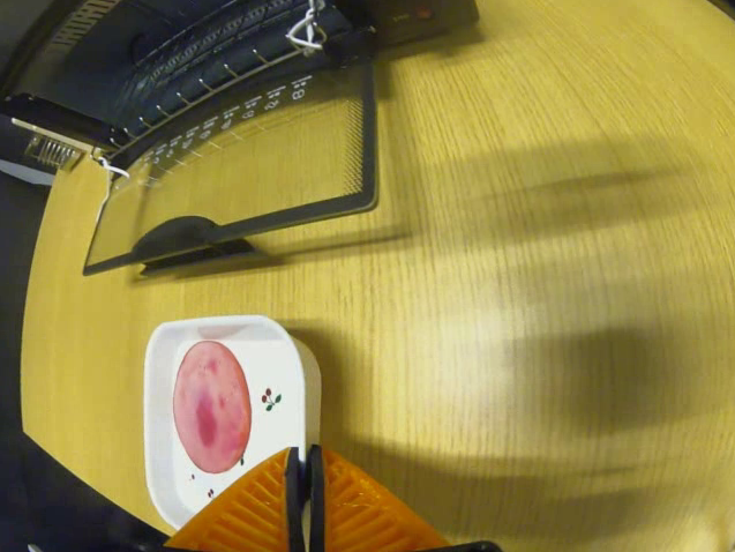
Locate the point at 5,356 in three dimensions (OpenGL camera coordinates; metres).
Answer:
(-0.748, -0.180, -0.473)

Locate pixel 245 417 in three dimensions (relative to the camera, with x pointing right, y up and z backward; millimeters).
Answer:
(-58, -78, -161)

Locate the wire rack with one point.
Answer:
(212, 68)

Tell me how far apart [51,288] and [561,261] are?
540 millimetres

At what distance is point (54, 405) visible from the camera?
0.31 meters

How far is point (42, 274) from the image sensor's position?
389 millimetres

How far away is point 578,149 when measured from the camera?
14.3cm

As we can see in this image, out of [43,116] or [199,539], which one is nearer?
[199,539]

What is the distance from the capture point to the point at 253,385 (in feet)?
0.54

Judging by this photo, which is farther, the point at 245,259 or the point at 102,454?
the point at 102,454

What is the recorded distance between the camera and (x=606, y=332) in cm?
12.7

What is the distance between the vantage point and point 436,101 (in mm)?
178

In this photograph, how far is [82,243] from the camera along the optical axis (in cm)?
32.6

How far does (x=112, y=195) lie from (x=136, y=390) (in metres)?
0.19

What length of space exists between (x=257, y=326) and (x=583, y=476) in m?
0.16

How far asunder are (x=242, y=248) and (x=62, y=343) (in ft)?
1.03

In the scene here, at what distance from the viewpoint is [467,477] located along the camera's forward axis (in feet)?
0.45

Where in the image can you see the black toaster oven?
[189,28]

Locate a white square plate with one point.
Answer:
[276, 363]
